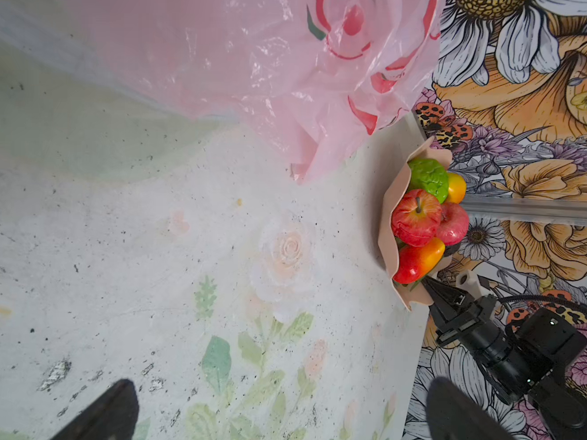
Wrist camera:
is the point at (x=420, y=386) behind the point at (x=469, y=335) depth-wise Yes.
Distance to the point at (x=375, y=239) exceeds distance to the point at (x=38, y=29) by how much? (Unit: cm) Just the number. 32.4
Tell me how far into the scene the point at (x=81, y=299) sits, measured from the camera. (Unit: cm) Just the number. 18.2
